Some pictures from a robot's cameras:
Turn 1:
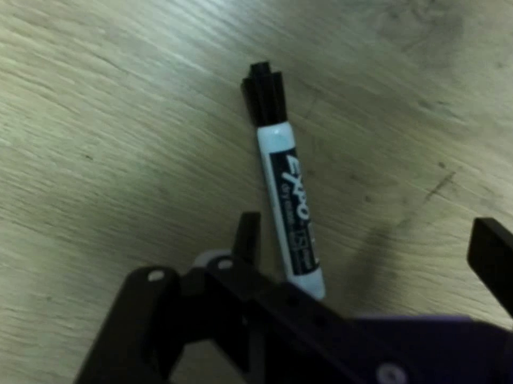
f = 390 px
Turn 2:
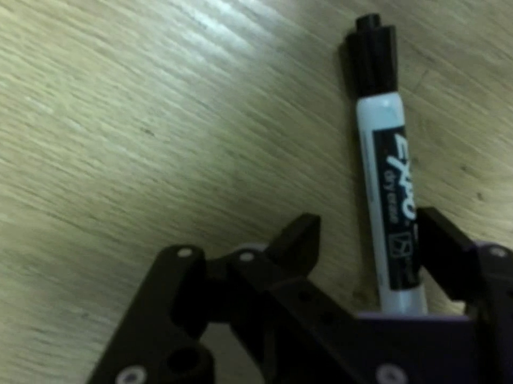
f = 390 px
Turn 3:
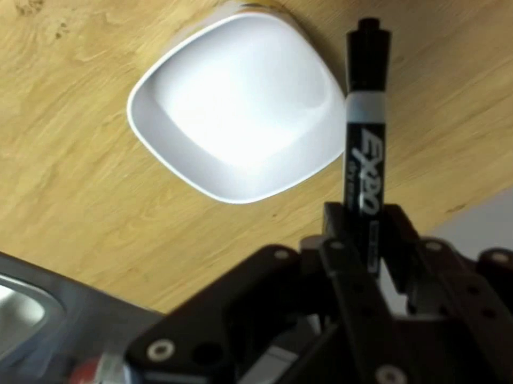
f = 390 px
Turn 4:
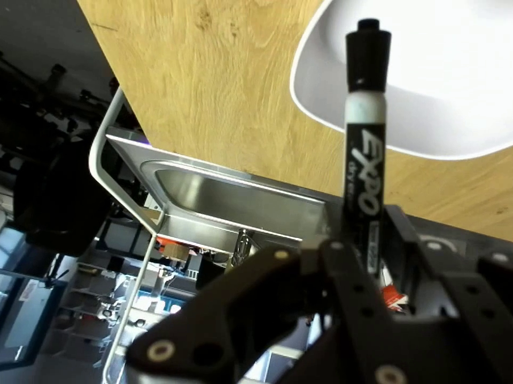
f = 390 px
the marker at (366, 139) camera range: 15.6 cm
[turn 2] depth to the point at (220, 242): 16.8 cm
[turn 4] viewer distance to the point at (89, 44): 196.3 cm
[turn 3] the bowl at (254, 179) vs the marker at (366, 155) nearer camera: the marker
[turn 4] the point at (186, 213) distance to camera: 107.6 cm
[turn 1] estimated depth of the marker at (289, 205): 20.1 cm
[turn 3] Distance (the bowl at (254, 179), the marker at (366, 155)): 26.4 cm
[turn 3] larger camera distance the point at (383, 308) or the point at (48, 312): the point at (48, 312)
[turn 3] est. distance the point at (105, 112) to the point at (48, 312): 41.4 cm
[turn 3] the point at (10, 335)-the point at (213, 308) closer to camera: the point at (213, 308)
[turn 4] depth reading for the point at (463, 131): 29.7 cm
